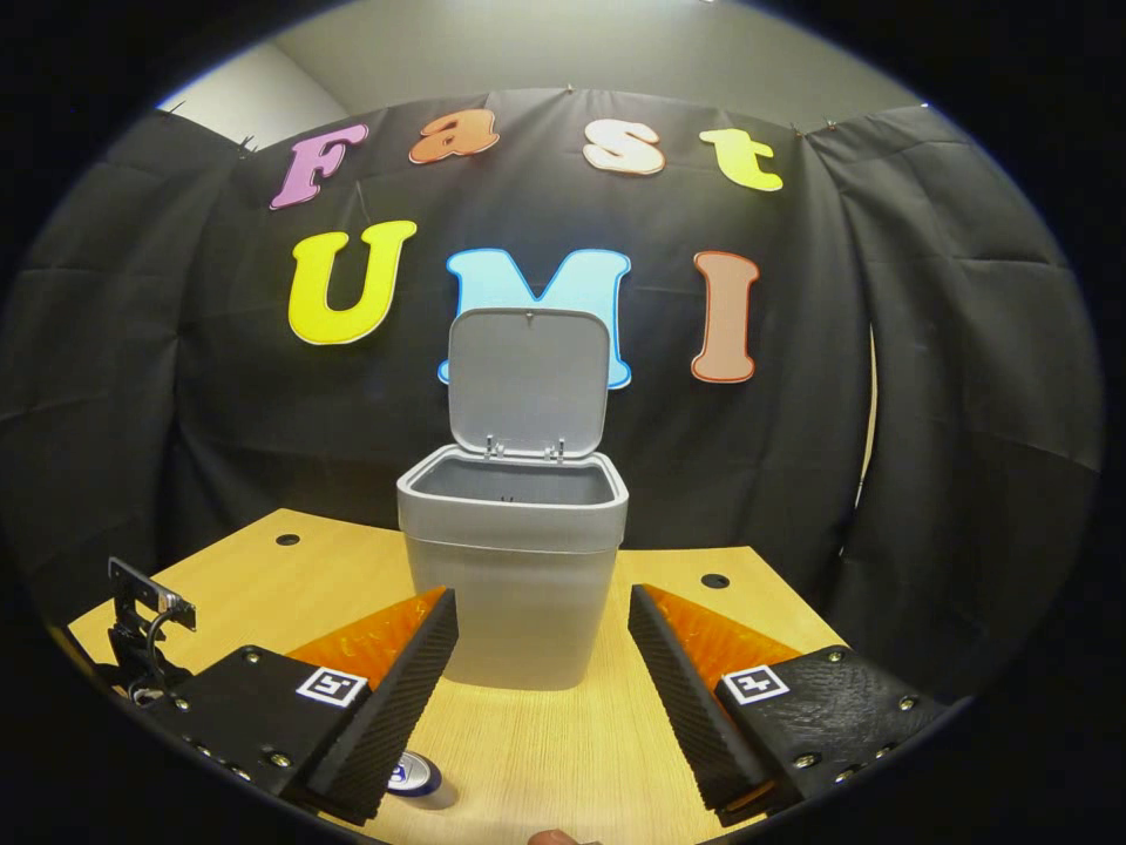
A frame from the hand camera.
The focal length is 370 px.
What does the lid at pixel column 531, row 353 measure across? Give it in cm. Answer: Around 18.9 centimeters.
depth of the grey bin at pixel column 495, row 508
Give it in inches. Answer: Around 10.5 inches.
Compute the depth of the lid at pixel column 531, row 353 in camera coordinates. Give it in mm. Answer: Around 427 millimeters.
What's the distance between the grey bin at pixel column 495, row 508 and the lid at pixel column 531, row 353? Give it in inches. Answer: Around 9.2 inches.
